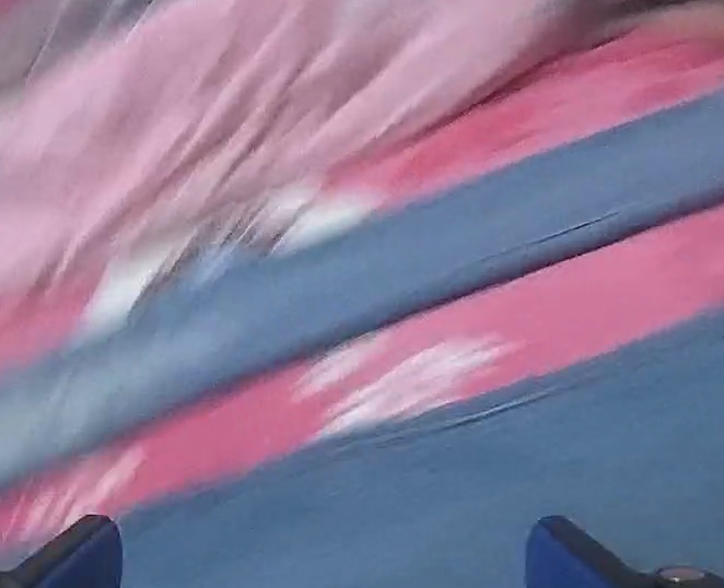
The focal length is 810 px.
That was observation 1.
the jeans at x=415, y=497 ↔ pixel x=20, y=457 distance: 26 centimetres
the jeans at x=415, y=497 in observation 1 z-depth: 25 centimetres
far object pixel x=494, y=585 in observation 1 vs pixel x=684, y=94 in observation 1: pixel x=684, y=94 in observation 1
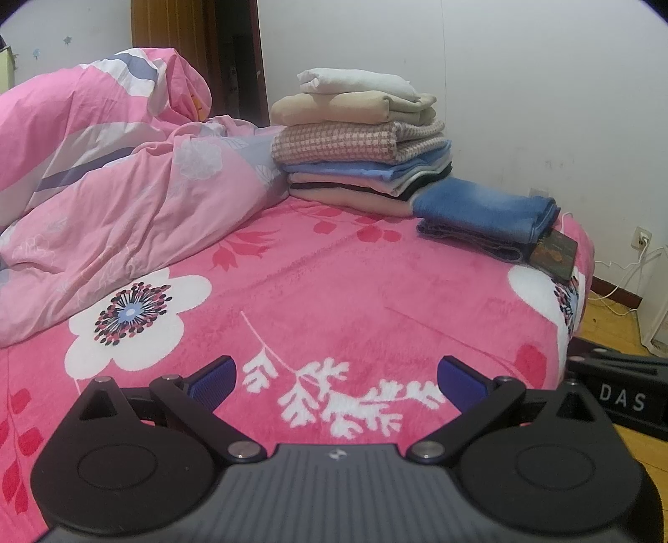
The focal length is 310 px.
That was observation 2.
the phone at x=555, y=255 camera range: 39 centimetres
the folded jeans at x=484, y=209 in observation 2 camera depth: 42 centimetres
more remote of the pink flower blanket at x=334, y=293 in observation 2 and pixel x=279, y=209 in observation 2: pixel x=279, y=209 in observation 2
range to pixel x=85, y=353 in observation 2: 31 centimetres
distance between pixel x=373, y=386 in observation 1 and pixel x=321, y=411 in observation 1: 2 centimetres
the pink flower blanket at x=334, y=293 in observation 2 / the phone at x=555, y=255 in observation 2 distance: 34 centimetres
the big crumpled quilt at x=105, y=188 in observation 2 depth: 43 centimetres
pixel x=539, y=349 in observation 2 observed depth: 27 centimetres
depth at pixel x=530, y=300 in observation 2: 32 centimetres
